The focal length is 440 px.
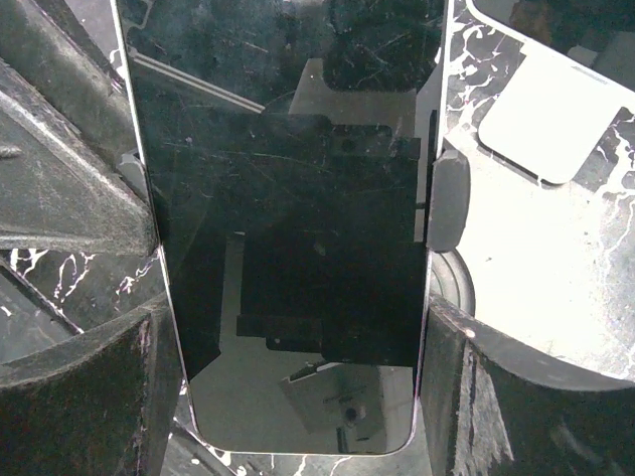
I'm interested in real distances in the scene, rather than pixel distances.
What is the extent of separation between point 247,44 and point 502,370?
7.9 cm

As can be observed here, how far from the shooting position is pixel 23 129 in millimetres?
97

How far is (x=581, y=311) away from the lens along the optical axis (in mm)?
264

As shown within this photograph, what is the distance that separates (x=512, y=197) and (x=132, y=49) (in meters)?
0.252

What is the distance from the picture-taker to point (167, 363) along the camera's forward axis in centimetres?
11.9

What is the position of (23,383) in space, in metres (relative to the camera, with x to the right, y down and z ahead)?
(-0.043, 0.022, 0.064)

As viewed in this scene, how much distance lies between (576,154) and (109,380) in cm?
28.5

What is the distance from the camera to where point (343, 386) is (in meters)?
0.125

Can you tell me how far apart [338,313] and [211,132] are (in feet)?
0.179

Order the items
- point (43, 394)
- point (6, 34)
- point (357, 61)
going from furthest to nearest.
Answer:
point (6, 34) > point (357, 61) > point (43, 394)

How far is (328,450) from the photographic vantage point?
0.137 meters

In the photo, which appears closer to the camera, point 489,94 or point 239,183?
point 239,183

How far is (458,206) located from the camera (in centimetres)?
10.0

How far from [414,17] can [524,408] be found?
2.87 inches

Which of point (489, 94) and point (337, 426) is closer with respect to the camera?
point (337, 426)

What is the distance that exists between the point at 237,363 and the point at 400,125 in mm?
78

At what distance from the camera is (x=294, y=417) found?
131mm

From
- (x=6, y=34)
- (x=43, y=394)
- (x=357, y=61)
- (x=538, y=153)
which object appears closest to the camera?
(x=43, y=394)

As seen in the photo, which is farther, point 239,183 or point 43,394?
point 239,183

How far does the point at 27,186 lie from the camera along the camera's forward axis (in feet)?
0.336

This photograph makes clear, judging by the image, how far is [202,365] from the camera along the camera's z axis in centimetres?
12.4

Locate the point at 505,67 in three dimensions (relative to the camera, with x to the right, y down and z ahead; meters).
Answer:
(0.127, -0.115, 0.292)

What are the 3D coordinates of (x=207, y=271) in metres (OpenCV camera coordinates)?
(-0.028, 0.008, 0.112)
